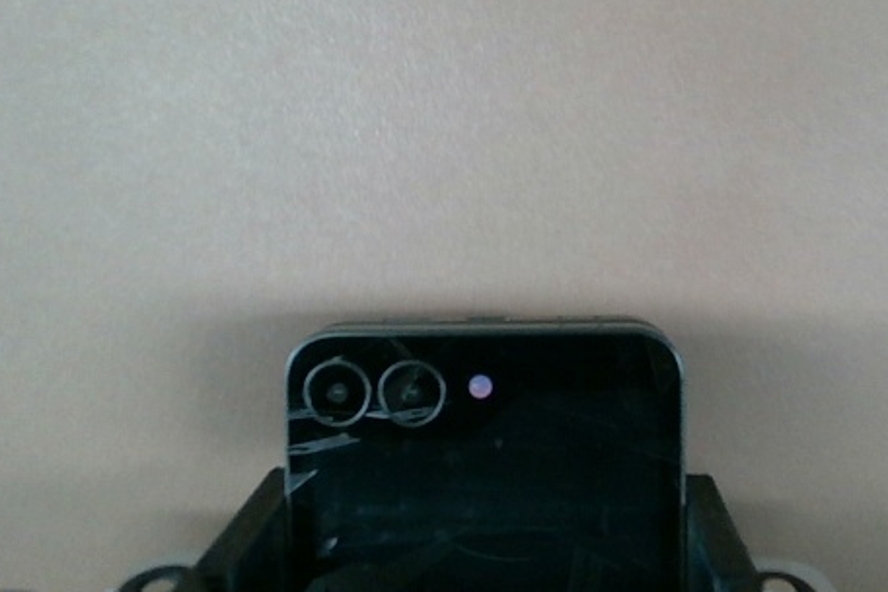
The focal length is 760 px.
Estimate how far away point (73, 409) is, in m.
0.162
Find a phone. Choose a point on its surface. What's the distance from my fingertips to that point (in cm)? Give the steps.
Where the fingertips would meet: at (492, 500), depth ≈ 16.4 cm
Phone: at (487, 470), depth ≈ 13.3 cm
Forward = object depth - fingertip depth = 13.3 - 16.4 = -3.1 cm
Right of the fingertips ≈ 0.1 cm
Down from the fingertips ≈ -1.7 cm
Total distance = √(forward² + right² + down²) = √((-3.1)² + 0.1² + (-1.7)²) = 3.5 cm
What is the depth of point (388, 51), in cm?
17.0
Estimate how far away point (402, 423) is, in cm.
13.3
